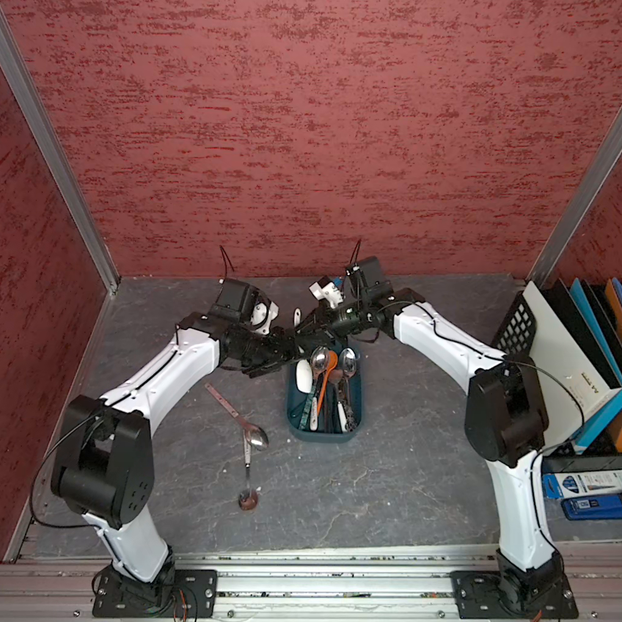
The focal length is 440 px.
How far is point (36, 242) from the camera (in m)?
0.927
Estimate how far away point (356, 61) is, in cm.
82.0
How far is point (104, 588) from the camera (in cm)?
75.3
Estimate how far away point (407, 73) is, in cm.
84.0
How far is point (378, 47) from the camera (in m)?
0.805
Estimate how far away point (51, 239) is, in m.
0.979
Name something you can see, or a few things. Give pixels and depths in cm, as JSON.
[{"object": "blue box under rack", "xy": [585, 495], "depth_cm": 84.8}, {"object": "teal folder", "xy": [591, 434], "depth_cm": 78.5}, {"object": "aluminium front rail", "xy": [248, 595], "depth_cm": 76.4}]
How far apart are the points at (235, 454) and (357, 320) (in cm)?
37.9
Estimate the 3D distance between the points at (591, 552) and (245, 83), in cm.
110.4
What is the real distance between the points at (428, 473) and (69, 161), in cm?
102.7
